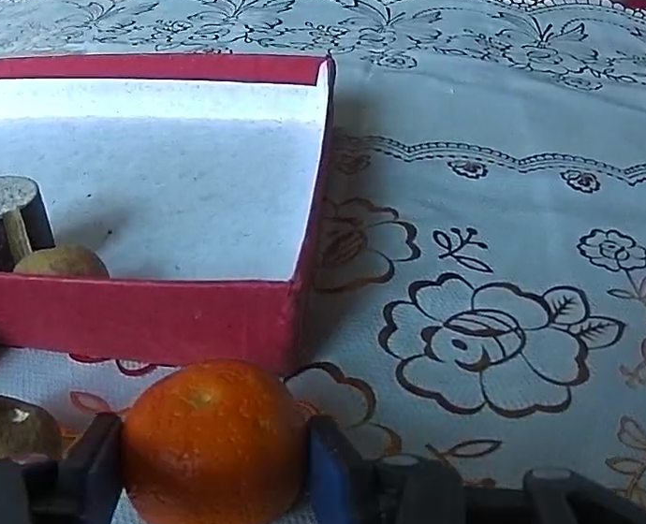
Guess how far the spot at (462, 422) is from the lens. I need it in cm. 18.7 cm
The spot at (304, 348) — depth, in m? 0.211 m
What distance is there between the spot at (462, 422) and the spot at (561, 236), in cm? 11.0 cm
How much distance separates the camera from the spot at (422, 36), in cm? 48.5 cm
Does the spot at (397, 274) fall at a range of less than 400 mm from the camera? yes
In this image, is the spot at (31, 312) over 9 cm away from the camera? yes
